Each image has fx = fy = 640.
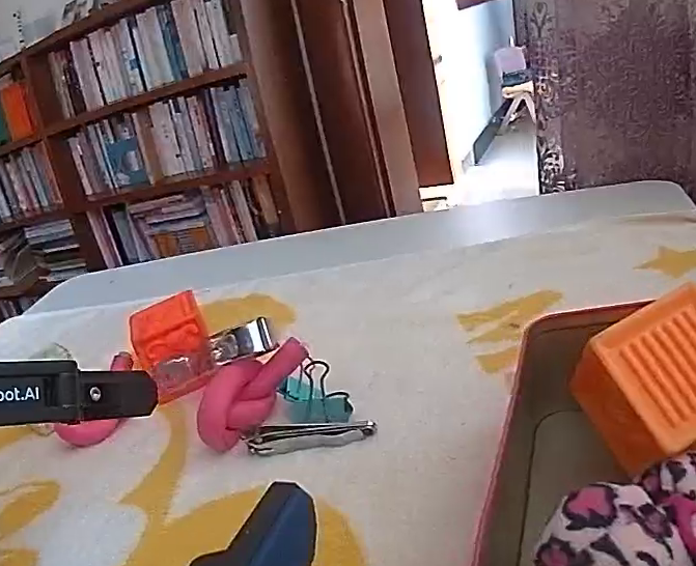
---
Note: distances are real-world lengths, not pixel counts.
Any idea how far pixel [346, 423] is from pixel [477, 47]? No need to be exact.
~339 centimeters
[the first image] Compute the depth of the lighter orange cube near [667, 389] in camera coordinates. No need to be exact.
~20 centimeters
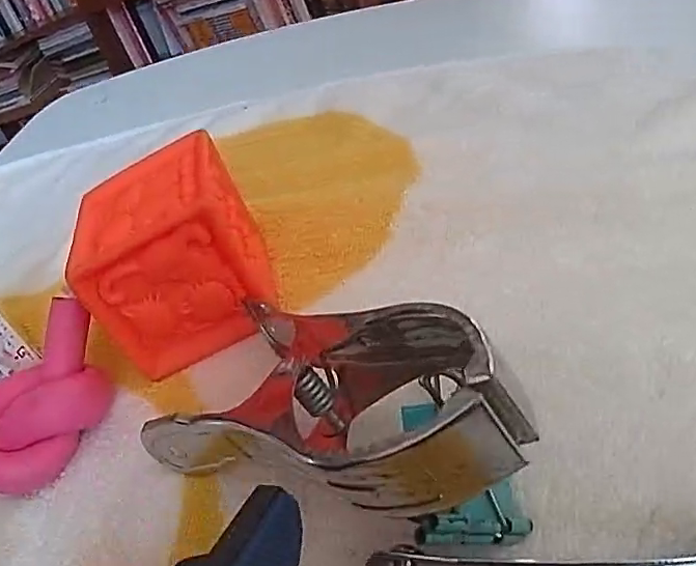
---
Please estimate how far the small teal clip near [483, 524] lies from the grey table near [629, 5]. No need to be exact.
~31 centimeters
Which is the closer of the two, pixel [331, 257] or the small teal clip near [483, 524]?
the small teal clip near [483, 524]
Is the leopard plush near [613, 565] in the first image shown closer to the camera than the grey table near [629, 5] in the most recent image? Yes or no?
yes
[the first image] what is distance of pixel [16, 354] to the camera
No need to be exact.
~61 centimeters
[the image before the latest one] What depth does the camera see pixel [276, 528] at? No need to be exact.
~10 centimeters
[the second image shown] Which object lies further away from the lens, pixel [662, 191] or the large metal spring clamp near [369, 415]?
pixel [662, 191]
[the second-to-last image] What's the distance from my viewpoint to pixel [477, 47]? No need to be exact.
~335 centimeters
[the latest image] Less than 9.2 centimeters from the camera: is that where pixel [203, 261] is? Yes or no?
no
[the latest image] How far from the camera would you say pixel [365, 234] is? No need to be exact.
~22 centimeters
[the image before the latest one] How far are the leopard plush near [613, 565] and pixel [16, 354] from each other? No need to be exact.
~62 centimeters
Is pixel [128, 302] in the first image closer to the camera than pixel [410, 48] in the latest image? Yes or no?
no
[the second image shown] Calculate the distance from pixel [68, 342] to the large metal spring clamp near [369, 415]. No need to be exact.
~12 centimeters
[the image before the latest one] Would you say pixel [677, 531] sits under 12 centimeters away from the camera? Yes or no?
no
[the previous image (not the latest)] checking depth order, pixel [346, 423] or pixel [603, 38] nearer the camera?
pixel [346, 423]
